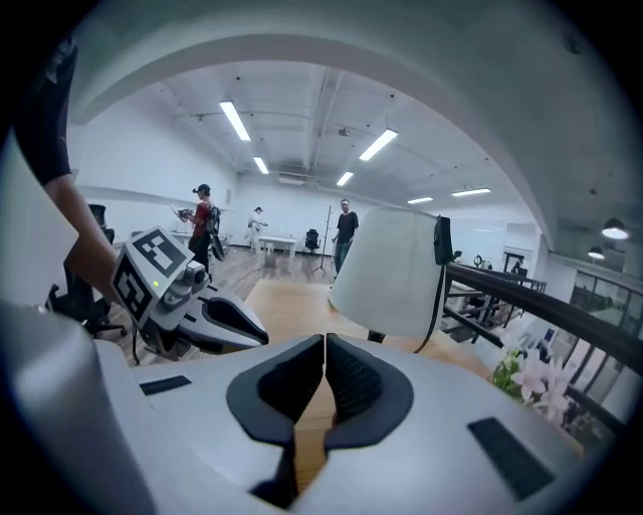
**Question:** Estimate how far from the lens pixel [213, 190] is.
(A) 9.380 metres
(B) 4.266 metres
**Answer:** B

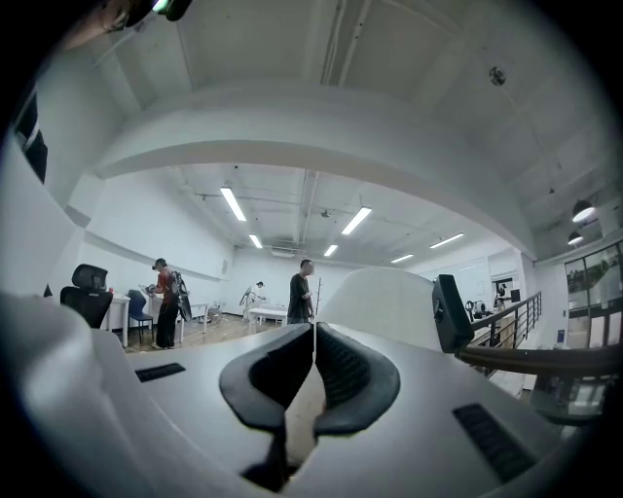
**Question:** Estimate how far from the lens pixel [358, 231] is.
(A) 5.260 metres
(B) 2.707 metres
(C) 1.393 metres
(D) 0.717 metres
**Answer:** A

